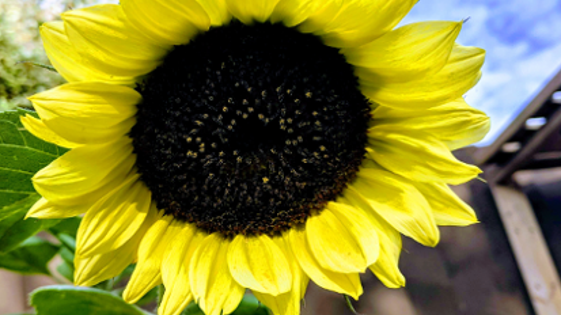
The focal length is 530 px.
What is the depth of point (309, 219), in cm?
23.1
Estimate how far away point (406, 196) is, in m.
0.219
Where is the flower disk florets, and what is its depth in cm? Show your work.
Pixel: (250, 128)
Endpoints: (139, 158), (367, 101)
Size in the image = sqrt((367 - 139)**2 + (158 - 101)**2) = 235 px
Real size ~ 9.7 cm
Depth = focal length * real size / size in the image = 530 * 9.7 / 235 = 21.9 cm
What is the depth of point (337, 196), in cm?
23.6
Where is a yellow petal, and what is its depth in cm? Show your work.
Pixel: (439, 121)
Endpoints: (372, 114), (489, 126)
Size in the image = sqrt((489 - 372)**2 + (126 - 114)**2) = 118 px
Real size ~ 4.7 cm
Depth = focal length * real size / size in the image = 530 * 4.7 / 118 = 21.1 cm
